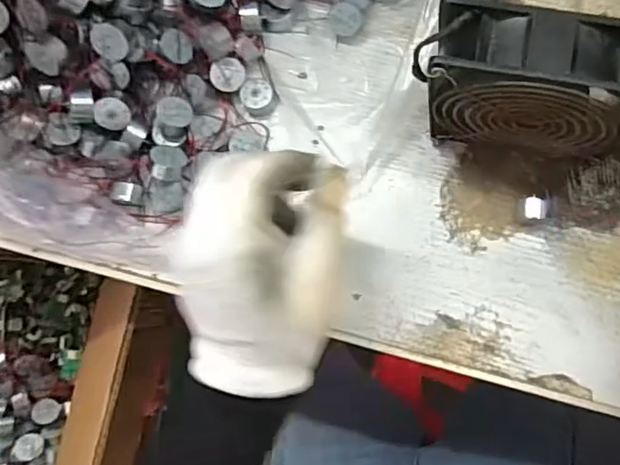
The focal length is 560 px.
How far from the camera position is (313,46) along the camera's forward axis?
0.416 meters

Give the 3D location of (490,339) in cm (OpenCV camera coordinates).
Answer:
(12.0, 7.0, 35.4)

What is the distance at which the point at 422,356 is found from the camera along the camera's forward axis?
1.186 ft

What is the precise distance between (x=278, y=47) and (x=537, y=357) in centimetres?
28.7

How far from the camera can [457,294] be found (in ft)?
1.196

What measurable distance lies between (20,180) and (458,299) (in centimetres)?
29.1

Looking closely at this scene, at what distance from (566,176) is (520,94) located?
108 millimetres

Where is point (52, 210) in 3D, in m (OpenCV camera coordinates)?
(-0.163, -0.016, 0.408)

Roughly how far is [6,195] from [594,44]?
0.370 m

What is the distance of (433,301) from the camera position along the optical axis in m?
0.367

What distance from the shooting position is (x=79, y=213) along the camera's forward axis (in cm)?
40.1

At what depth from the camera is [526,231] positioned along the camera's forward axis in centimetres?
36.1

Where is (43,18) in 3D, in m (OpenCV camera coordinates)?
(-0.162, -0.135, 0.381)

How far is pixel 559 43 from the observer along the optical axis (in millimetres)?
259

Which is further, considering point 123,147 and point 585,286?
point 123,147

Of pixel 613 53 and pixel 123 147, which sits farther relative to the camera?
pixel 123 147

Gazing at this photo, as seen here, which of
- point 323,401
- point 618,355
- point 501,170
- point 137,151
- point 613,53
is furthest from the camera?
point 323,401

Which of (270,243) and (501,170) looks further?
(501,170)

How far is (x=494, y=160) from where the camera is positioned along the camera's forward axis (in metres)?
0.376

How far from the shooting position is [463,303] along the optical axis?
363 millimetres

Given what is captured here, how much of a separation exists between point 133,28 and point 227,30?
5.9 cm

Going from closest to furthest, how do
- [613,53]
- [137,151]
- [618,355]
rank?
[613,53] → [618,355] → [137,151]

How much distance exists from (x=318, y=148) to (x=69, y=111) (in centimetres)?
16.2
